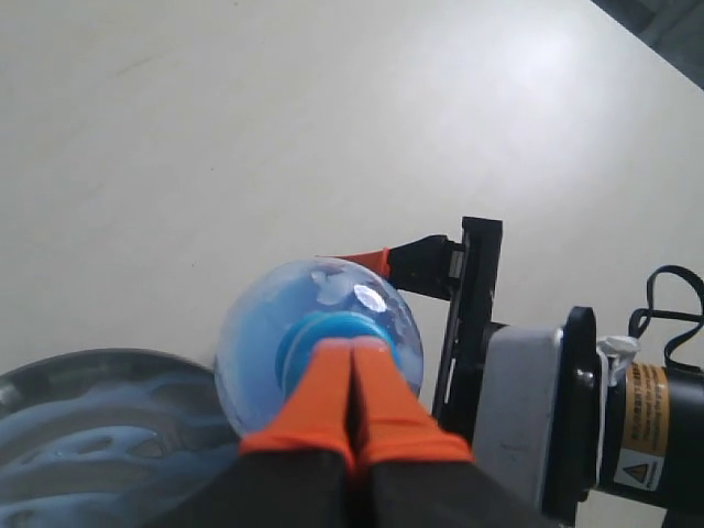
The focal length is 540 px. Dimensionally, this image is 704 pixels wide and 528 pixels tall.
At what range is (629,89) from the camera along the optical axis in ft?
1.926

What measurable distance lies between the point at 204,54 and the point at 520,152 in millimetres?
298

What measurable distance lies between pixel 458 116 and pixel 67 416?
0.393 m

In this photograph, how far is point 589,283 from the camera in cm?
47.8

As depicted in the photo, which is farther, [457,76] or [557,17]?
[557,17]

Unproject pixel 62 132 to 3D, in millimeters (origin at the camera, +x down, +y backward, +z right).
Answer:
(-78, -398, -209)

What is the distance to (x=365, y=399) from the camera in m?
0.093

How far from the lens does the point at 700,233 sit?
1.765 ft

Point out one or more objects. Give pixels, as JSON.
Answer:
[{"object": "bottle", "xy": [259, 341]}]

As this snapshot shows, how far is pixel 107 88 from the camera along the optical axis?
1.381 ft

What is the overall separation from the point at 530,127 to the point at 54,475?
18.68 inches

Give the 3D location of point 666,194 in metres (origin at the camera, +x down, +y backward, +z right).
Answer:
(-0.045, -0.545, 0.315)

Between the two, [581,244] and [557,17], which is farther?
[557,17]

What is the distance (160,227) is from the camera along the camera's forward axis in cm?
39.1

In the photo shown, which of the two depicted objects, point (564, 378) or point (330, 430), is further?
point (564, 378)

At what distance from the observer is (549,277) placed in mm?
468

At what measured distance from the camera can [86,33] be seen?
434 millimetres

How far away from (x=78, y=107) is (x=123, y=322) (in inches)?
6.69
